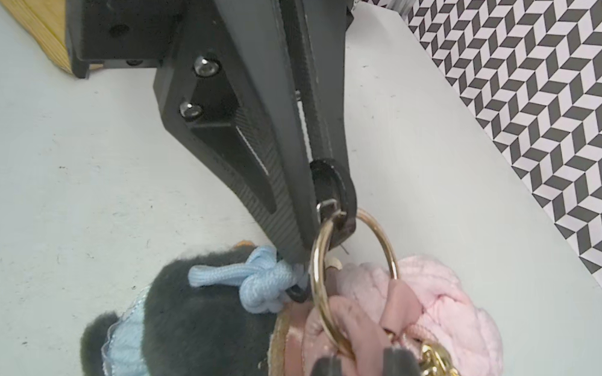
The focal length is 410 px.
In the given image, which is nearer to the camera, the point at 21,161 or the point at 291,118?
the point at 291,118

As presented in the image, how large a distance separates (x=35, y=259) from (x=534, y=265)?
483 mm

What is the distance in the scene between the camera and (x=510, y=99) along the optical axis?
57.7 centimetres

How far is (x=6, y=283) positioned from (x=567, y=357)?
465 millimetres

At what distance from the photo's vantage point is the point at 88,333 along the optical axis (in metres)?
0.235

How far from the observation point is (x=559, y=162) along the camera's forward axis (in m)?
0.522

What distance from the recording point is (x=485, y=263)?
0.438 m

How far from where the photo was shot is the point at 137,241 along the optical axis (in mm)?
279

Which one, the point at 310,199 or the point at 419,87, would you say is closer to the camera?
the point at 310,199

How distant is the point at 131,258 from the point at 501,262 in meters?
0.376

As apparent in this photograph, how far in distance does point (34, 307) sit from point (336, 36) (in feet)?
0.703

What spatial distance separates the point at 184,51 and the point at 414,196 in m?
0.372

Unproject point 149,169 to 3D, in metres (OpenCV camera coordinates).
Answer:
(-0.113, -0.015, 0.314)

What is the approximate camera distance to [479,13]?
0.609 m

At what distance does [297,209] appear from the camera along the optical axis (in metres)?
0.119

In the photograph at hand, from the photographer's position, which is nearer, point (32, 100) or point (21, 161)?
point (21, 161)

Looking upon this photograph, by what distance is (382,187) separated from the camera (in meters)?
0.434

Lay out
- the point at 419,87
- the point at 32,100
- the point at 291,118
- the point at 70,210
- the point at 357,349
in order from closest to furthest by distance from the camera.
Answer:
the point at 357,349, the point at 291,118, the point at 70,210, the point at 32,100, the point at 419,87

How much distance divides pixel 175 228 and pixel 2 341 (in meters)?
0.106

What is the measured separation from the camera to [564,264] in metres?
0.495

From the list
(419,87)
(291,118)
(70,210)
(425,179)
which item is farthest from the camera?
(419,87)

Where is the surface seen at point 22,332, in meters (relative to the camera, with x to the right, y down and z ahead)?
(-0.142, 0.068, 0.227)

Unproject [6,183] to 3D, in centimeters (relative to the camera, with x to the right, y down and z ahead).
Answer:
(-18.3, -0.4, 26.5)
